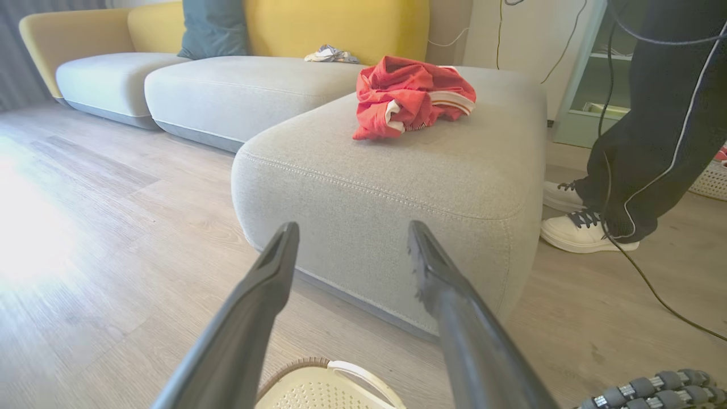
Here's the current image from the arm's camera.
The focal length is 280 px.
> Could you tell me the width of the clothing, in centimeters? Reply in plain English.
Width-wise, the clothing comes in at 11.8 cm.
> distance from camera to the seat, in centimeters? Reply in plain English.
The camera sees the seat at a depth of 41.1 cm.
